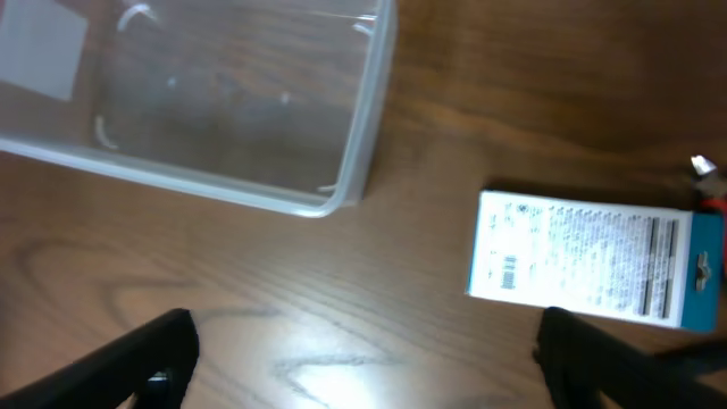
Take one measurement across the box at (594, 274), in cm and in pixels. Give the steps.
Physical span ≈ 7.5 cm
Edges: (590, 314), (603, 203)
Span in the image = √((603 − 590)² + (314 − 203)²) = 112 px
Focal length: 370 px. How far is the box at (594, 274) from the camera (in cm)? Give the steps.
Depth = focal length × physical span / span in the image = 370 × 7.5 / 112 = 24.8 cm
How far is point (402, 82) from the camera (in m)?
0.304
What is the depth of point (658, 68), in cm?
26.4
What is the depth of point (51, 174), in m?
0.378
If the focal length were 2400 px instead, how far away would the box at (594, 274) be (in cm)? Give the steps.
Depth = focal length × physical span / span in the image = 2400 × 7.5 / 112 = 160.7 cm
